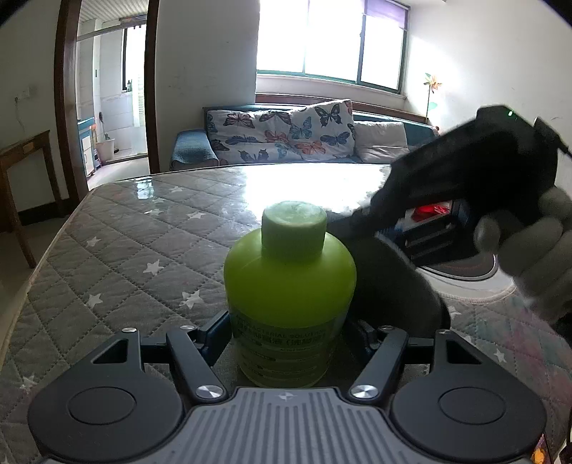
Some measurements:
### I need to know: is the star-quilted table cover near [125, 257] over 0.4 metres from the camera?
no

### what depth is the cloth near [393, 285] at
Measure in metres. Round it.
Roughly 0.15 metres.

### Which is nearer to us in this shot, pixel [262, 149] or the lime-green bottle near [289, 285]?
It's the lime-green bottle near [289, 285].

### Compute the depth of pixel [187, 36] in camera coordinates. Measure in metres. Round it.
1.34 metres from the camera.

### Pixel [399, 100]: how much farther than pixel [186, 176] (metres)? Round it.
Roughly 2.30 metres farther from the camera.

### Please estimate how far pixel [187, 36] lies from the cloth near [393, 285]. Measure in metres. Round it.
My estimate is 2.12 metres.

